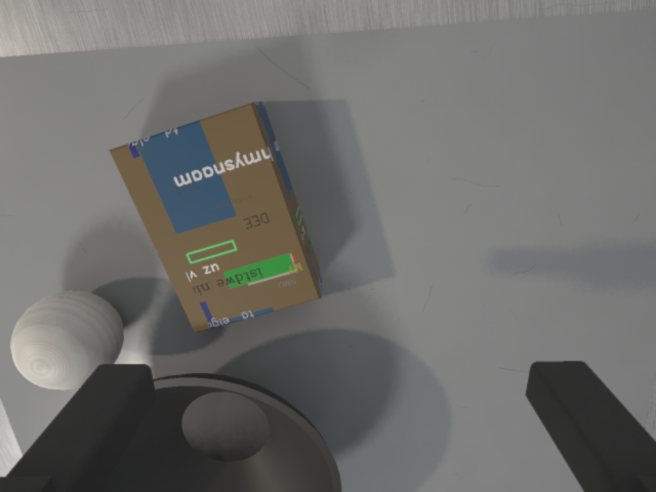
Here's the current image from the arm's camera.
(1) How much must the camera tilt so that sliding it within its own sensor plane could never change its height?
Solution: 19°
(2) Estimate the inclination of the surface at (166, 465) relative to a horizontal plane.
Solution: 43°
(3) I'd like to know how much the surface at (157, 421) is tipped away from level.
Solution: 43°
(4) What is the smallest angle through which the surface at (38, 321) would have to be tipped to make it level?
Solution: 51°
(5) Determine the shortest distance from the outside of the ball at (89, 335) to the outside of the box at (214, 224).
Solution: 3.5 cm
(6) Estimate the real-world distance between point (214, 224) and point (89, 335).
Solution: 7.1 cm
